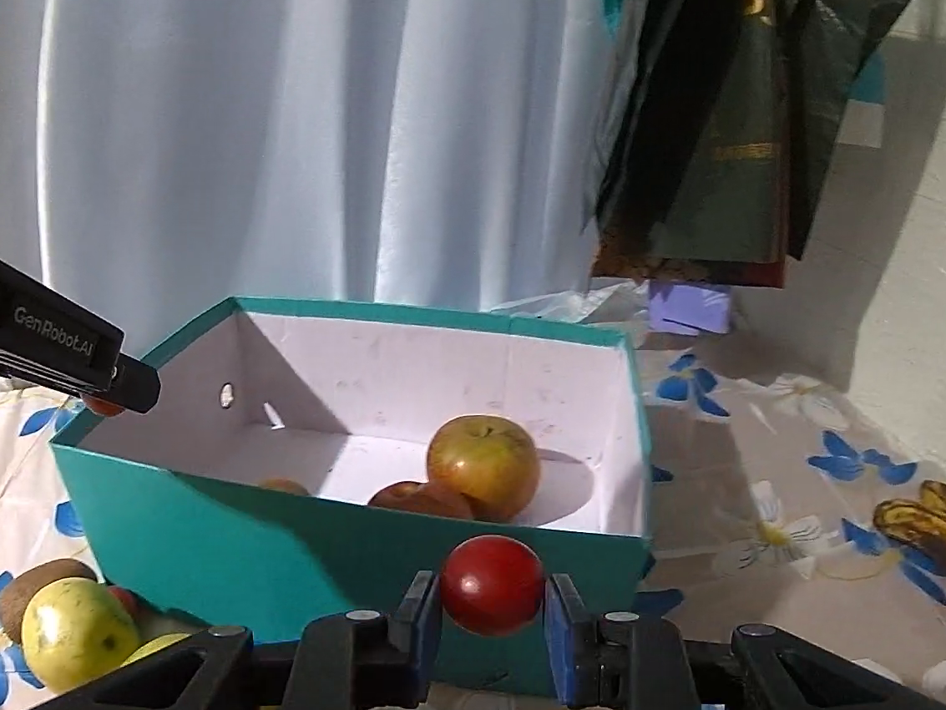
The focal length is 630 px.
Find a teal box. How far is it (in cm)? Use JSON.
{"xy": [330, 395], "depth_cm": 45.8}
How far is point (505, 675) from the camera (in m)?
0.28
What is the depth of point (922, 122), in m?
0.41
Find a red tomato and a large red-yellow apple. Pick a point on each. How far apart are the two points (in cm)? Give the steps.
Red tomato: pixel (492, 580), depth: about 12.8 cm
Large red-yellow apple: pixel (488, 459), depth: about 36.8 cm
Difference across the image: about 1.8 cm
Depth difference = 36.8 - 12.8 = 24.0 cm
Straight-line distance = sqrt(difference across the image^2 + depth difference^2) = sqrt(1.8^2 + 24.0^2) = 24.1 cm
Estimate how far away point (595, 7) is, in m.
0.51
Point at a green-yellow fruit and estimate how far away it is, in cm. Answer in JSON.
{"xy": [79, 633], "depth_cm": 23.2}
